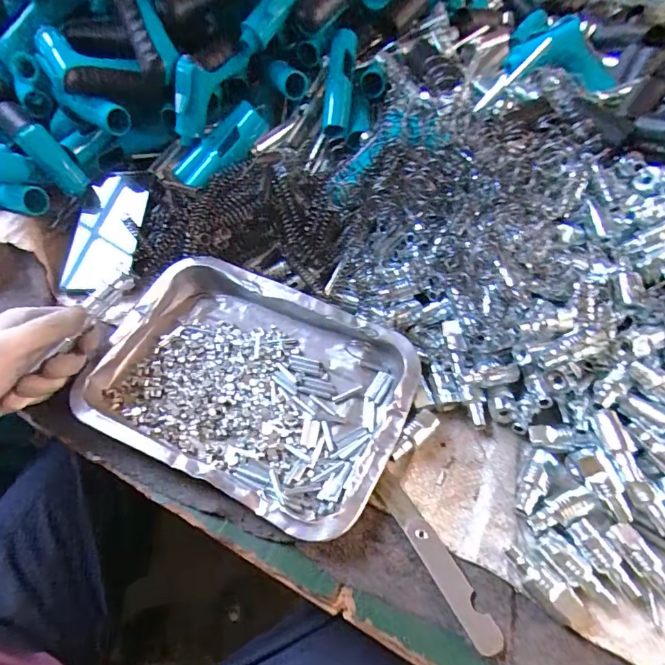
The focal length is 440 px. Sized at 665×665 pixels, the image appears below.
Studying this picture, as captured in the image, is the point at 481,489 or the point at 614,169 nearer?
the point at 481,489

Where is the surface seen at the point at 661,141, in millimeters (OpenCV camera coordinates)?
(293, -170, 390)

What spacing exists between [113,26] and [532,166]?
1.537ft

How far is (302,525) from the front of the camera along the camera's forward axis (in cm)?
30.4

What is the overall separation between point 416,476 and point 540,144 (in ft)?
1.01

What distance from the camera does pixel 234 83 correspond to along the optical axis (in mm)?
512

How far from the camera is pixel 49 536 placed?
0.51m

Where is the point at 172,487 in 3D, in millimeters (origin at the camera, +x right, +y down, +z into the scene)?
(-124, 120, 338)

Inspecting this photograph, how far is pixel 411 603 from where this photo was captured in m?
0.29

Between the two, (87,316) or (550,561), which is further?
(87,316)

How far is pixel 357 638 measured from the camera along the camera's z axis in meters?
0.36

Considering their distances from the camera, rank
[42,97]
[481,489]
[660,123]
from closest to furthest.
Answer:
1. [481,489]
2. [660,123]
3. [42,97]

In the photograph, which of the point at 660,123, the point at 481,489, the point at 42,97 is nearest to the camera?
the point at 481,489

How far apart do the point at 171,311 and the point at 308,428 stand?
0.583ft

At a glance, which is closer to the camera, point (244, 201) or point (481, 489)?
point (481, 489)

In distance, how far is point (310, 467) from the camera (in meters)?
0.34

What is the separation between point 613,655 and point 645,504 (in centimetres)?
9.8

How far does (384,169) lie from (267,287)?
158 millimetres

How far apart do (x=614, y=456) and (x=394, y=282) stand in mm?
226

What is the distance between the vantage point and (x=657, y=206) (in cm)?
36.6

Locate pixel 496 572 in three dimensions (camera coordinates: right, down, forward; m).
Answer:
(0.113, 0.165, 0.300)

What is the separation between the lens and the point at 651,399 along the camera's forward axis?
32.8 cm

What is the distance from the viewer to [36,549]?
0.49m
